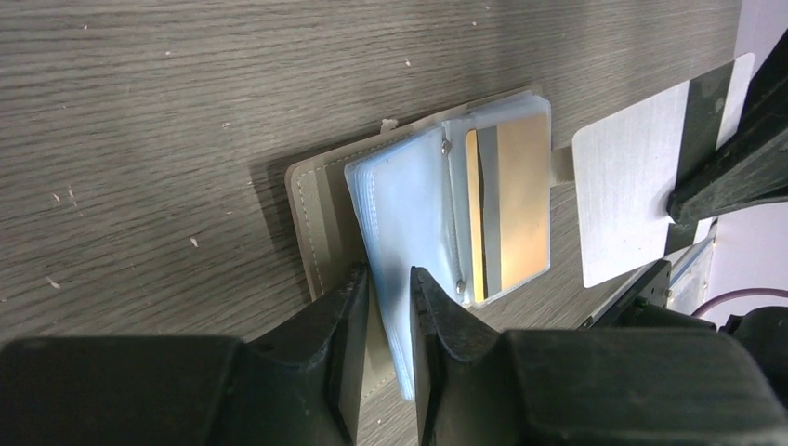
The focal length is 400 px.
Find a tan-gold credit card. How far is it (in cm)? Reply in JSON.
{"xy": [507, 148], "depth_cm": 18.5}
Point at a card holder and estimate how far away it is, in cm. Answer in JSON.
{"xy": [453, 208], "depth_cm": 18.2}
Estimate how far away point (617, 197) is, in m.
0.135
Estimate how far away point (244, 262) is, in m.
0.133
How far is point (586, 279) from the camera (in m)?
0.165
